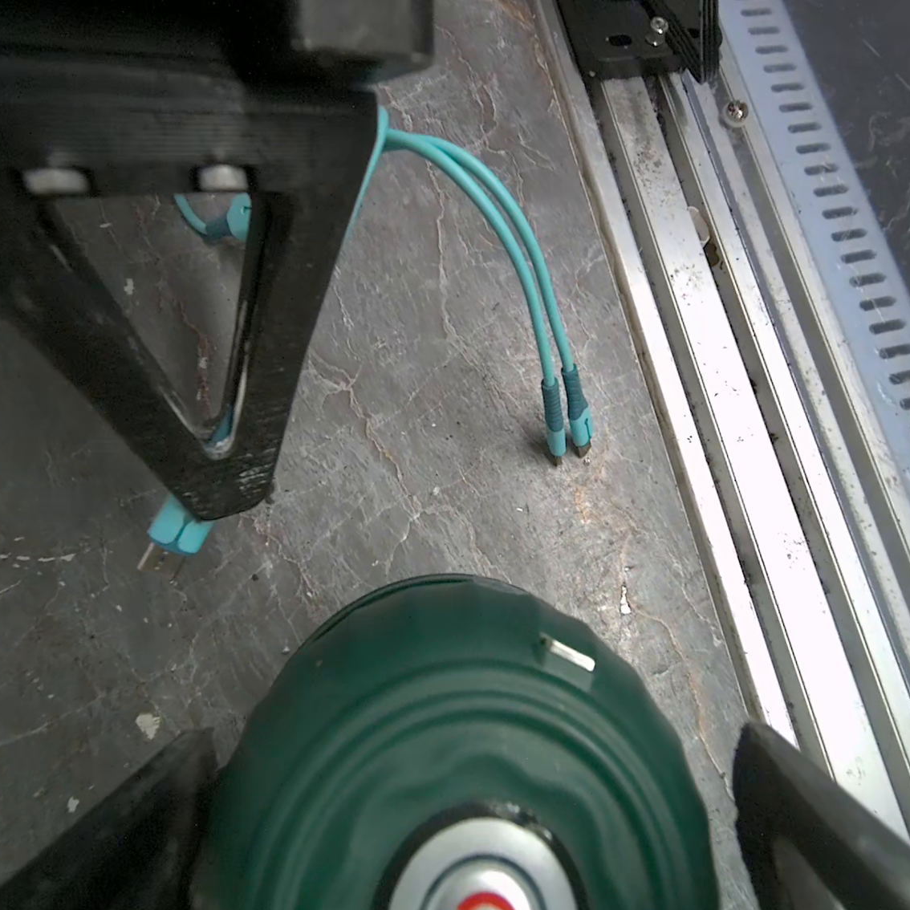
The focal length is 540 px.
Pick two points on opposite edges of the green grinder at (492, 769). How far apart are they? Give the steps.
Physical size ≈ 6.8 cm
Endpoints: (225, 769), (688, 769)
Size in the image = 688 - 225 = 463 px
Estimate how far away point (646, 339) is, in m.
0.223
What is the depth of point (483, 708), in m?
0.073
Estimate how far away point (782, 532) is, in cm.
20.9
